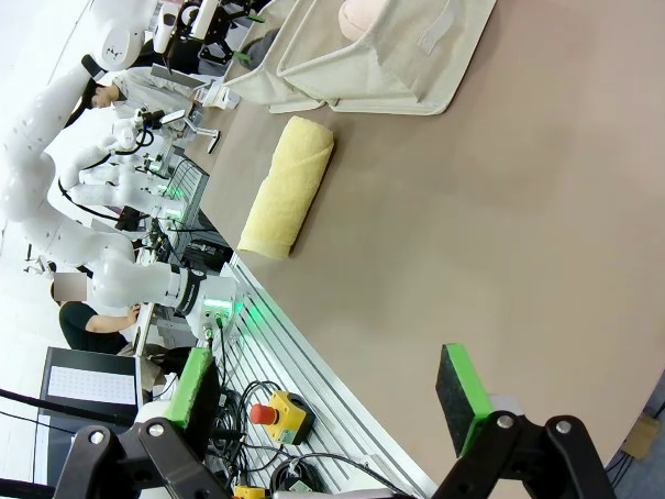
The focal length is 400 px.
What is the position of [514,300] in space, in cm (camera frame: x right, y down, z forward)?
(14.8, 4.1, 29.8)

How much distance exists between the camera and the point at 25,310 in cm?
329.6

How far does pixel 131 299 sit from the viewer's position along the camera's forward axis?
908 millimetres

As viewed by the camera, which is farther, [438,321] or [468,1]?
[468,1]

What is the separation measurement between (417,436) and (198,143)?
8.053ft

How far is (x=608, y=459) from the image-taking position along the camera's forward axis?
0.641 ft

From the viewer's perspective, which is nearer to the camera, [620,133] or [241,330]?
[620,133]

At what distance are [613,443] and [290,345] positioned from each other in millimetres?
673

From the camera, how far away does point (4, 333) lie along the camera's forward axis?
298.7 centimetres

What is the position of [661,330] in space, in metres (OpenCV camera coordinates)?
(0.217, 0.053, 0.195)

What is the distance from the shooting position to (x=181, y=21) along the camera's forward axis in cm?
59.4

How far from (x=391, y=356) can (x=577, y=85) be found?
0.32 metres

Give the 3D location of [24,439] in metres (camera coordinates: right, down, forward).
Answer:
(-2.722, 1.665, 2.461)

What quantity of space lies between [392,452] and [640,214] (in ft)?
1.48

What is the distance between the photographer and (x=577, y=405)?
0.752 ft

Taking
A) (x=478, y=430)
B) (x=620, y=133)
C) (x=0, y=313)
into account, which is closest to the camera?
(x=478, y=430)

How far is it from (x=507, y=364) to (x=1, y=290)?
15.531ft

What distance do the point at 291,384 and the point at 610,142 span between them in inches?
27.20

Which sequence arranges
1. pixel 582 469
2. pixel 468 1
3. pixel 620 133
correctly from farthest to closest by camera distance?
pixel 468 1, pixel 620 133, pixel 582 469

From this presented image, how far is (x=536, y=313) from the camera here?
27.9 cm

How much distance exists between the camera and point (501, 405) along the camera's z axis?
10.0 cm

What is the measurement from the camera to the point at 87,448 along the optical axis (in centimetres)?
8.1

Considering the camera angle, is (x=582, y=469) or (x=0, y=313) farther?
(x=0, y=313)
